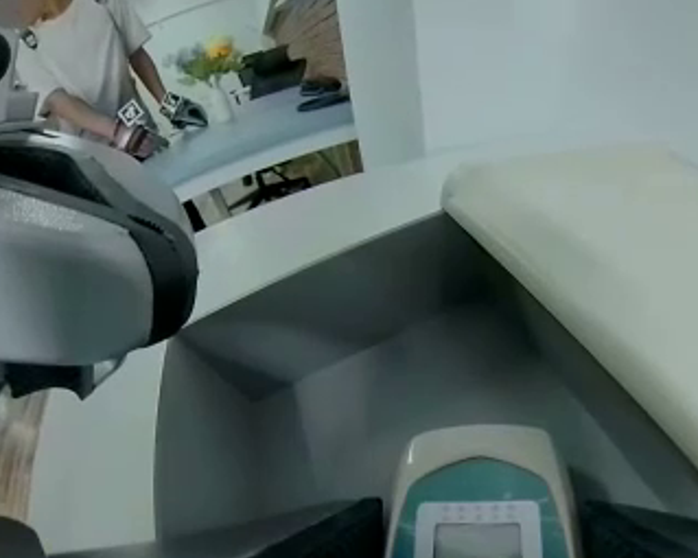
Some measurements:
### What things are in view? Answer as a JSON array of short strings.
["handheld device with a screen", "open grey compartment", "white and black robot part", "person in a white T-shirt", "vase of flowers", "table", "cream-coloured panel"]

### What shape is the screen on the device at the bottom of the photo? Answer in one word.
Rectangular

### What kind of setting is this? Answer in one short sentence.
It is an indoor room with white walls.

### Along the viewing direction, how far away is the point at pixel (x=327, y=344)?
Depth: 165 millimetres.

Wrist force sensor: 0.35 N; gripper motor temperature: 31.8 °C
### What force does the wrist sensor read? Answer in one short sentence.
The wrist force sensor reads 0.35 N.

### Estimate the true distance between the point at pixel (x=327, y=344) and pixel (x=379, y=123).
Just about 493 millimetres.

